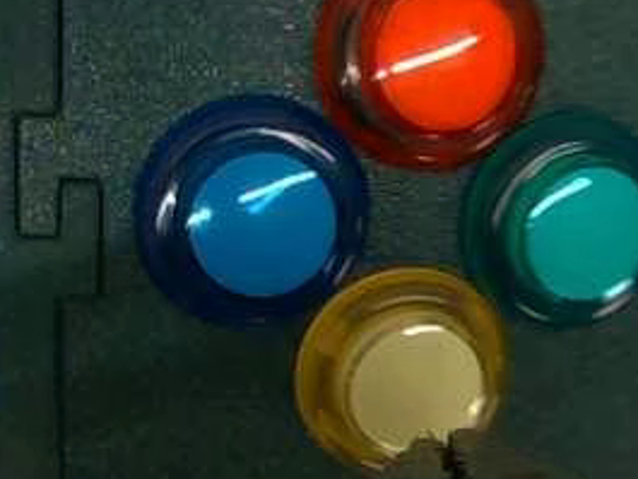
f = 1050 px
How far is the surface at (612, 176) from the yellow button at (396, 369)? 0.042 m.
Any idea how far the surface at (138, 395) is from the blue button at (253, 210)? 0.033 m.
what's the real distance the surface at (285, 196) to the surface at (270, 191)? 0.002 m.
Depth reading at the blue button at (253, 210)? 0.140 m.
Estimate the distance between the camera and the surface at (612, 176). 0.149 m.
